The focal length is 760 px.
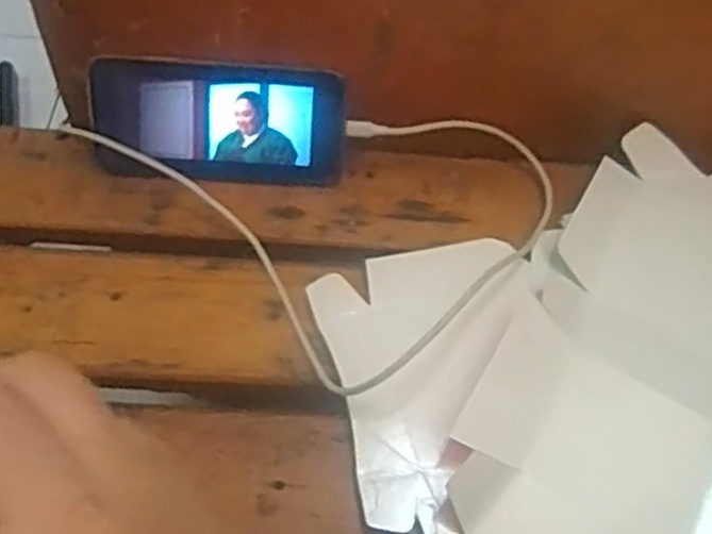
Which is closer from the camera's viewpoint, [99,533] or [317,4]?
[99,533]

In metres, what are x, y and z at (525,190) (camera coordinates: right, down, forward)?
(0.120, -0.054, 0.539)

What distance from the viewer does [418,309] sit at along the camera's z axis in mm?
466

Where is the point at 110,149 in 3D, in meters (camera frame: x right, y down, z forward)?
(-0.168, -0.080, 0.518)

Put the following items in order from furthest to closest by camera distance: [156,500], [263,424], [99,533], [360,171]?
[360,171]
[263,424]
[156,500]
[99,533]

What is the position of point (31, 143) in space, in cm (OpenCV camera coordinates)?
(-22.9, -8.7, 53.5)

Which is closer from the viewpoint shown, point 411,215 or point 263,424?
point 263,424

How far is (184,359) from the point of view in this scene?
45.3 cm

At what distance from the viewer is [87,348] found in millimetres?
448

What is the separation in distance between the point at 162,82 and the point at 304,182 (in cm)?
11.5

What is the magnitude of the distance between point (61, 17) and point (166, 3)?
2.87 inches

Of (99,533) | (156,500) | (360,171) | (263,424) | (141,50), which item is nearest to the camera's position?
(99,533)

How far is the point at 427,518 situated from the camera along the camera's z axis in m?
0.401

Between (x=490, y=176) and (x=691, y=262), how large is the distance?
5.80 inches

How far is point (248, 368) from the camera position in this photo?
455mm

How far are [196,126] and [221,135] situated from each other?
0.71 inches

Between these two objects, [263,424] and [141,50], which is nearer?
[263,424]

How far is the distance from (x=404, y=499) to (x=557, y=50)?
0.954ft

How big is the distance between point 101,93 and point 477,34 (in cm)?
24.6

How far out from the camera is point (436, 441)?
16.54 inches

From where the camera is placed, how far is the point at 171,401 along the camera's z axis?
440 mm

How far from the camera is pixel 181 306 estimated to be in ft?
1.542

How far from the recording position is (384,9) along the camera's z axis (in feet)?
1.527
